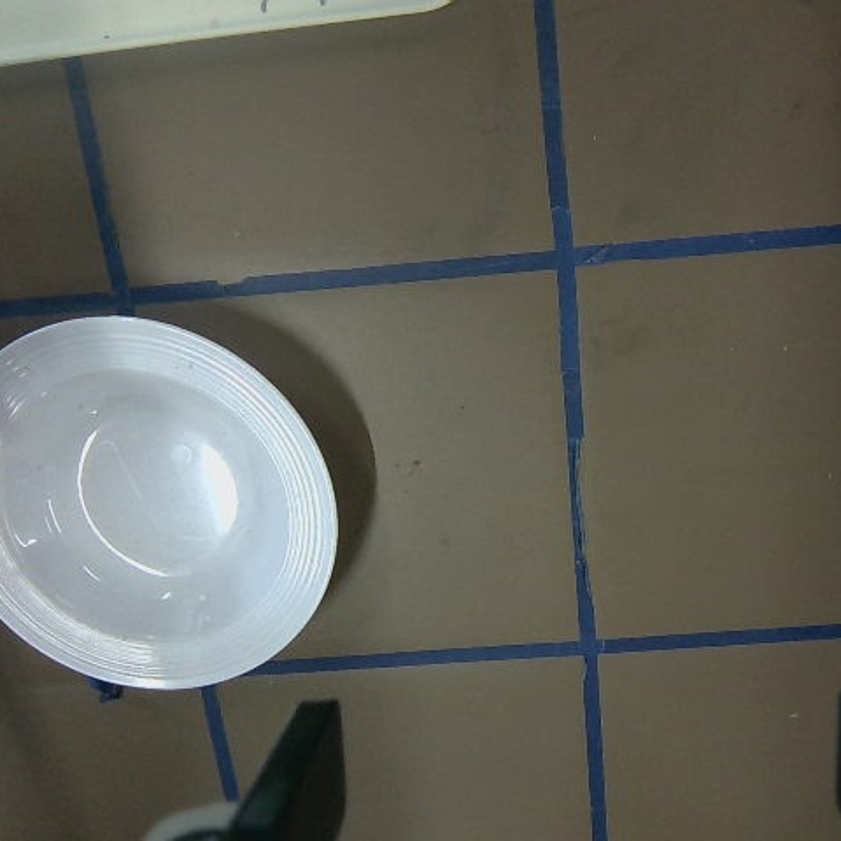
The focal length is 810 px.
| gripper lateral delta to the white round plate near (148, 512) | 9.3 inches left |
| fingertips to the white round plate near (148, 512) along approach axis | 12.6 inches |
